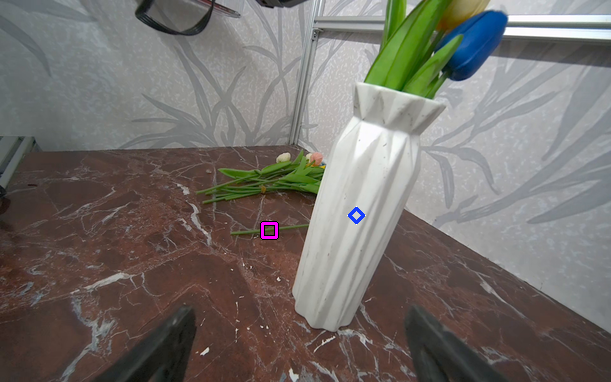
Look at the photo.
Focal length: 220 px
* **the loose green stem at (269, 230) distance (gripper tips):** 28.9 cm
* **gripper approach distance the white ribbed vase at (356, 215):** 9.3 cm
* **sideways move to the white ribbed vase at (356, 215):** 5.2 cm to the right
